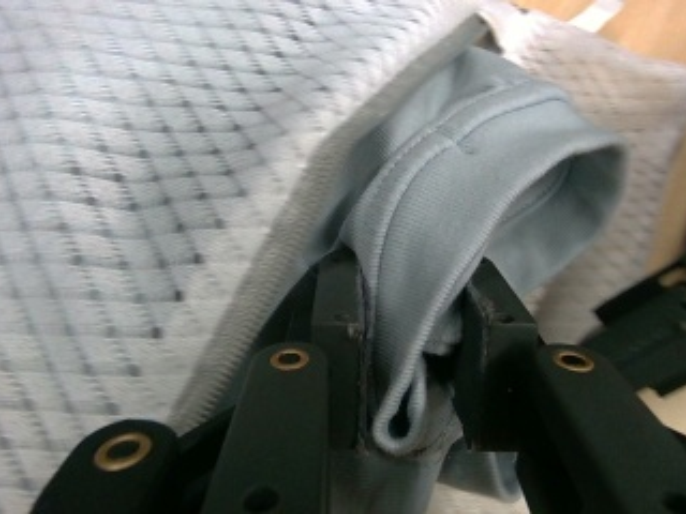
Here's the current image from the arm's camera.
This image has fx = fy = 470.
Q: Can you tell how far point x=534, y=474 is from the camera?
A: about 66 mm
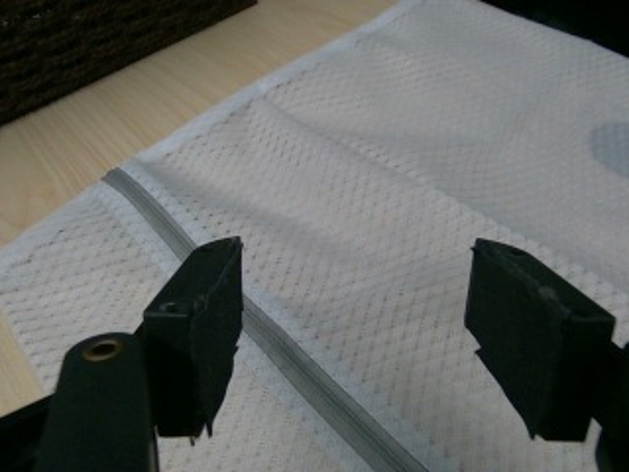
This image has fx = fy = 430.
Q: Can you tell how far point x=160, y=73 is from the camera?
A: about 304 mm
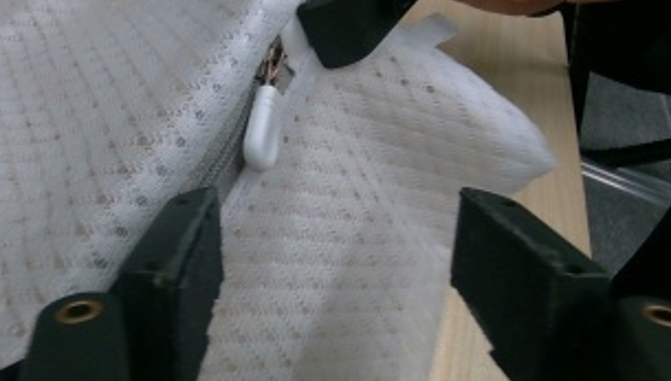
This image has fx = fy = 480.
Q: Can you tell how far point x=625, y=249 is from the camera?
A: about 1143 mm
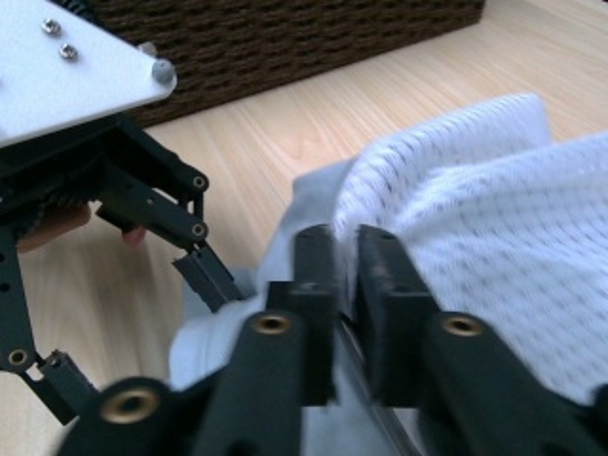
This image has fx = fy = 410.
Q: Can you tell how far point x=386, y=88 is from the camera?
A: about 342 mm
